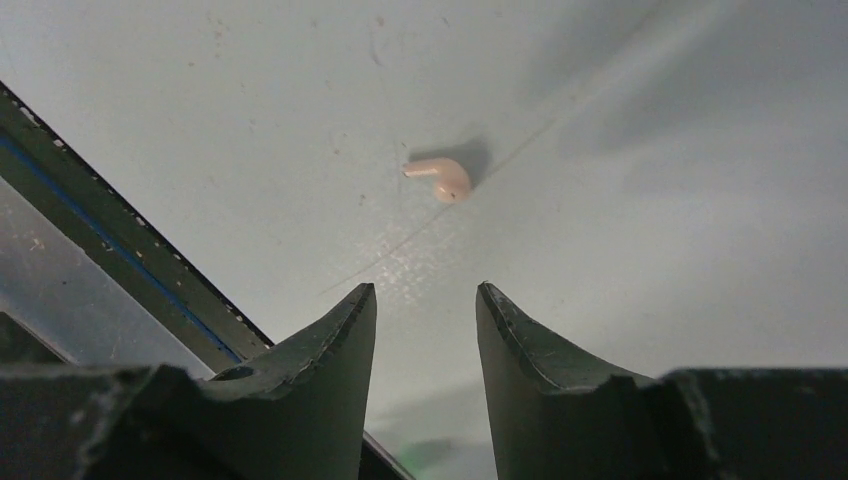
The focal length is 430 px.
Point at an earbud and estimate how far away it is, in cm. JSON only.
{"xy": [451, 187], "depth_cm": 18.7}
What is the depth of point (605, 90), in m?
0.141
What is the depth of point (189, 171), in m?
0.261
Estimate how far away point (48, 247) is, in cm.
42.4
